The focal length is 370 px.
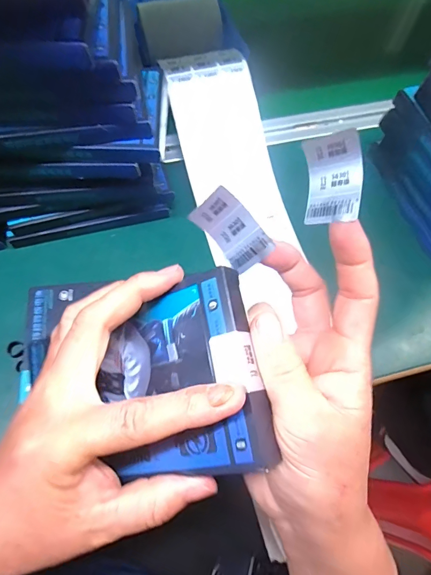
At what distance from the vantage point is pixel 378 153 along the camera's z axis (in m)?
0.440

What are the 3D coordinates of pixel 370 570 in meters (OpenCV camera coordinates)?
(0.077, 0.141, 0.183)

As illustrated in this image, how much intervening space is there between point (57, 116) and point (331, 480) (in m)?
0.288

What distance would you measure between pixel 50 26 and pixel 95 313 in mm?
179

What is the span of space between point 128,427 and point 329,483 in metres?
0.093

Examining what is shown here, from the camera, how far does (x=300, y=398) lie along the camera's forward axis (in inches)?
6.67

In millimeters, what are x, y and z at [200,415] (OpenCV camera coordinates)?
(-6, 53, 154)

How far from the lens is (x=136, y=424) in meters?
0.153

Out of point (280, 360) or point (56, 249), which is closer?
point (280, 360)

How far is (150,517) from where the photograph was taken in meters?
0.168

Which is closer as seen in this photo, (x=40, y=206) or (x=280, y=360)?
(x=280, y=360)

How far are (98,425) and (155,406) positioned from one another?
25 millimetres

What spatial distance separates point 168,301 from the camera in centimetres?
19.8

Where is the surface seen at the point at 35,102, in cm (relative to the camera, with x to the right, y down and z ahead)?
(-12.6, -13.0, 25.8)

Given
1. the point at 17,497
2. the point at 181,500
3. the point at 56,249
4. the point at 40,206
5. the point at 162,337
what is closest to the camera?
the point at 17,497

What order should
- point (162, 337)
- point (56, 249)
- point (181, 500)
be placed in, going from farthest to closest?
1. point (56, 249)
2. point (162, 337)
3. point (181, 500)

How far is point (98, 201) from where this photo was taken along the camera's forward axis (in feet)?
1.208

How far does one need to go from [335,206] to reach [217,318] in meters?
0.081

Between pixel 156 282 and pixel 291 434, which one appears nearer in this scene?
pixel 291 434

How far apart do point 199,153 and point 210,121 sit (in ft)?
0.124

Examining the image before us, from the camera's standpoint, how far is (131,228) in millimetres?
401

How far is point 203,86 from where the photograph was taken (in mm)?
409

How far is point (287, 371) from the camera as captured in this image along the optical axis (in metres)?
0.173
